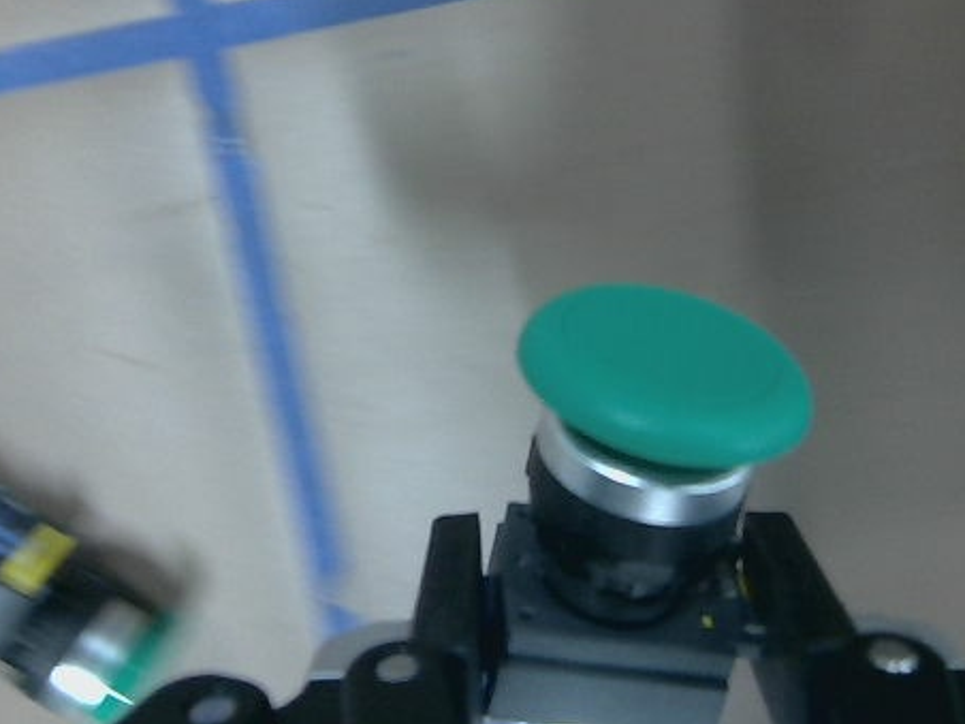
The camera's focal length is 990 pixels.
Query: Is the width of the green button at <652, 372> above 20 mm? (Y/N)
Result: Y
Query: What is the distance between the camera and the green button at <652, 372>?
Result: 5.2 in
